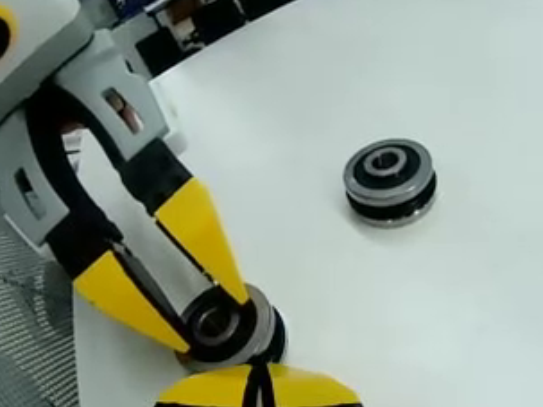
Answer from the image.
the surface at [328, 327] observed depth - 14 cm
closer: the surface at [119, 323] or the surface at [305, 345] - The surface at [305, 345]
depth at the surface at [253, 70] - 39 cm
